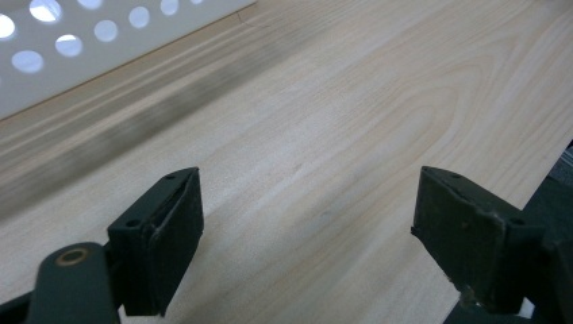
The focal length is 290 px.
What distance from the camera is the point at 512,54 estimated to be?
19.0 centimetres

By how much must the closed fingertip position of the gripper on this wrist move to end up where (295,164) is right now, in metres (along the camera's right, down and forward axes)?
(-0.006, -0.007, 0.017)

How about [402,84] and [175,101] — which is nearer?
[175,101]

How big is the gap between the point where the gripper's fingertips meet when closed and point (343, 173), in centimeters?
2.5

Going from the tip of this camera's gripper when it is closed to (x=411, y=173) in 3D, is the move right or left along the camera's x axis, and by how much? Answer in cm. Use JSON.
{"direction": "right", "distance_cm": 4.9}

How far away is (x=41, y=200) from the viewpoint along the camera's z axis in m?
0.108

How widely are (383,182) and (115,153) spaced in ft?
0.380

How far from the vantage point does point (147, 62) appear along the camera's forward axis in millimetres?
143

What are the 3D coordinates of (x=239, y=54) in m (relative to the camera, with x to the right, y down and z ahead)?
(-0.025, -0.057, 0.154)

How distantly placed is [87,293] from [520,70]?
24.0cm

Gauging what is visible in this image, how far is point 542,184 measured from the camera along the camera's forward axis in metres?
0.152

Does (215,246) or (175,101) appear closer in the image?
(215,246)

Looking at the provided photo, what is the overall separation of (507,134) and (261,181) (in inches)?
5.38

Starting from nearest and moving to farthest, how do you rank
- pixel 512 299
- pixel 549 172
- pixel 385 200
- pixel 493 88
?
pixel 512 299 → pixel 385 200 → pixel 549 172 → pixel 493 88

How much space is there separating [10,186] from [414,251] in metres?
0.159

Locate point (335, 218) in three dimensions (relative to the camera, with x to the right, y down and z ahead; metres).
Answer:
(0.020, 0.023, 0.122)

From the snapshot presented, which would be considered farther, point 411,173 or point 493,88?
point 493,88

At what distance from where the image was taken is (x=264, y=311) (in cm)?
10.3

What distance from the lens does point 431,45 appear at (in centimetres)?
18.1

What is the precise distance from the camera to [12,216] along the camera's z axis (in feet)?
0.342

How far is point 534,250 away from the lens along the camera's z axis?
2.38 inches

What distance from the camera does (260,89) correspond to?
0.146 meters

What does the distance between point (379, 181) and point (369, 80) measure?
0.197 ft

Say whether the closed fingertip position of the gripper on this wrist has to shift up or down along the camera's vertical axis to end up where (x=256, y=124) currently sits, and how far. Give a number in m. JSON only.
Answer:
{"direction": "up", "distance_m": 0.025}

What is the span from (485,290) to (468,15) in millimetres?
206

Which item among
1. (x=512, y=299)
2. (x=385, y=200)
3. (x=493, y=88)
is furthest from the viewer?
(x=493, y=88)

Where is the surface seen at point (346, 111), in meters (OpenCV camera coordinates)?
(0.030, -0.026, 0.148)
